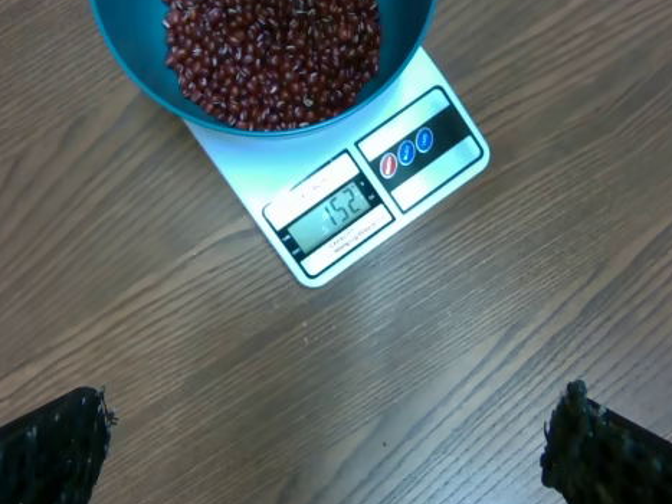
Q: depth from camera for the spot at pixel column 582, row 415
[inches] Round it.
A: ~3 inches
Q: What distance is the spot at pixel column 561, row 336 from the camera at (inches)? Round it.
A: ~13 inches
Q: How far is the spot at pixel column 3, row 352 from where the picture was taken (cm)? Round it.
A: ~31 centimetres
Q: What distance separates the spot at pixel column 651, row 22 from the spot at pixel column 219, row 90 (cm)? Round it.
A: ~31 centimetres
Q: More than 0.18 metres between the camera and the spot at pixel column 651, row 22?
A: Yes
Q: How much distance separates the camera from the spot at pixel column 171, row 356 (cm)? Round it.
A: ~31 centimetres
